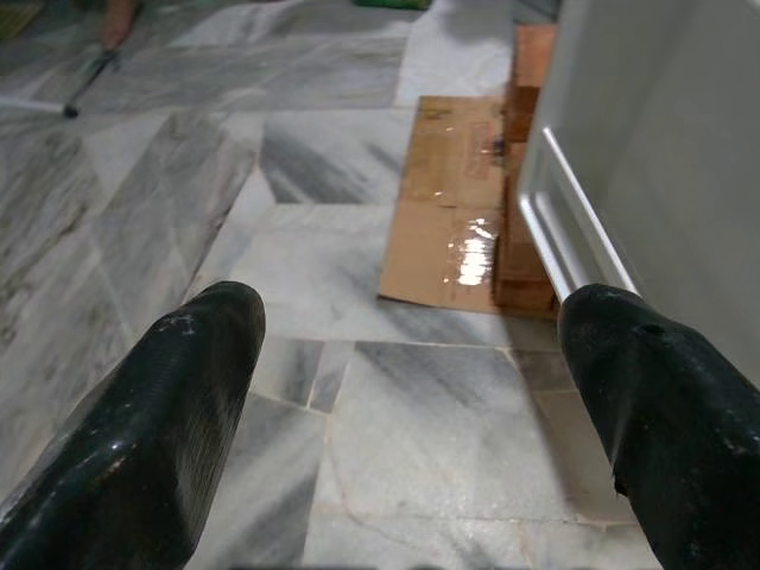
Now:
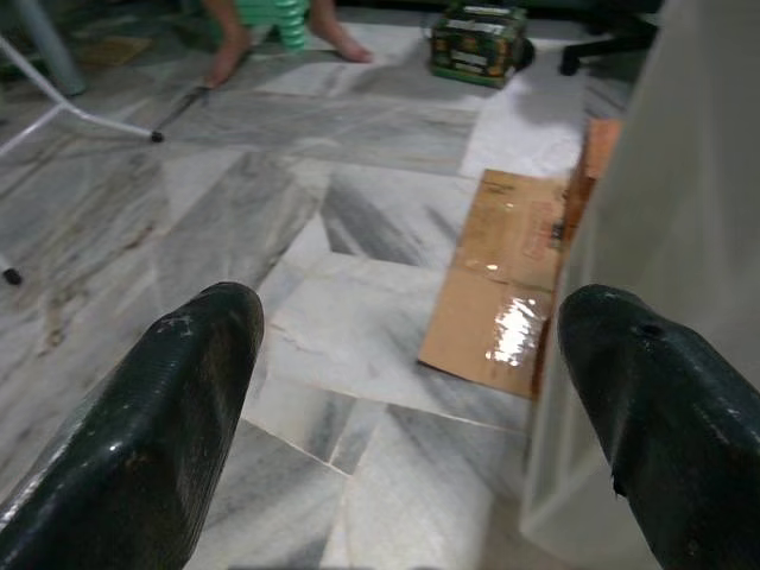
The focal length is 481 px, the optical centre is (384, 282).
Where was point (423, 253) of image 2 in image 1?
[369, 190]
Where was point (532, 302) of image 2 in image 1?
[482, 221]
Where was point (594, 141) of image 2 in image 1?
[522, 50]
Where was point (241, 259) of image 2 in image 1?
[186, 225]
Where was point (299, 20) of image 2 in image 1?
out of view
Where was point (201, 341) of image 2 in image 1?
on the gripper
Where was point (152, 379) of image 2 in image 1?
on the gripper
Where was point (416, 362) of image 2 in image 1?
[377, 297]
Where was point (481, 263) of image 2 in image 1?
[428, 191]
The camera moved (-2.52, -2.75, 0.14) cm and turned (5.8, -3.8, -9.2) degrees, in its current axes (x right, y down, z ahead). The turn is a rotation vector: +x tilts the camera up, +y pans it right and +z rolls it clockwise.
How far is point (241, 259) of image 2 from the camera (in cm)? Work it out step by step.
Same point in image 1: (186, 225)
Lens distortion: small
Without the rotation = (186, 225) rotated by (-5.8, 3.8, 9.2) degrees = (231, 247)
Shift in y = 247 - 259 = -12 px
Pixels from centre = 247 - 282 = -35 px
Depth = (focal length * move down - pixels from centre * move ahead) / shift = (481 * (-2.75) - (-35) * 0.14) / (-12) = (-1322.75 - (-4.9)) / (-12) = -1317.85 / (-12) = 109.8 cm
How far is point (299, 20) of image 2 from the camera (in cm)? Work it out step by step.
Same point in image 1: out of view, so can't triangulate
Estimated depth: about 160.4 cm
